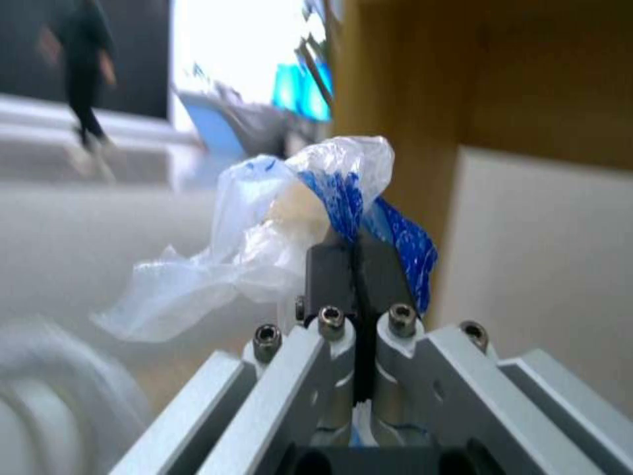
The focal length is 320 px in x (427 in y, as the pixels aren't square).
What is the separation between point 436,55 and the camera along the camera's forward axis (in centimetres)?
46.6

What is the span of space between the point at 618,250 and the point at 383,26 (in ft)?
2.171

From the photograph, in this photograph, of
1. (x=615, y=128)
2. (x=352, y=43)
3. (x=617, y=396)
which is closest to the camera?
(x=352, y=43)

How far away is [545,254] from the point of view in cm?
77.0

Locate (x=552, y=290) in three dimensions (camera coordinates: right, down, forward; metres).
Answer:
(0.562, 0.091, 0.763)

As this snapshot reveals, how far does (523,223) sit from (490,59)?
36.9 cm

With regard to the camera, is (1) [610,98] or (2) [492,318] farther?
(2) [492,318]

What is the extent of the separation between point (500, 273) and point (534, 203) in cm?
15.7

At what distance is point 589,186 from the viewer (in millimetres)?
700

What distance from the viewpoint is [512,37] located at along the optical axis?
55.7 cm

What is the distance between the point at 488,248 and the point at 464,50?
485 millimetres

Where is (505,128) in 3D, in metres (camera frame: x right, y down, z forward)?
(0.345, -0.154, 0.586)

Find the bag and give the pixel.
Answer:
[264, 238]

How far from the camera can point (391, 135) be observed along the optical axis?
0.436 m

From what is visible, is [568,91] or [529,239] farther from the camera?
[529,239]

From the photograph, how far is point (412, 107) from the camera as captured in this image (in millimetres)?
453

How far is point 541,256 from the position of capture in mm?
775

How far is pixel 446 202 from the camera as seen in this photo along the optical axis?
0.574 metres
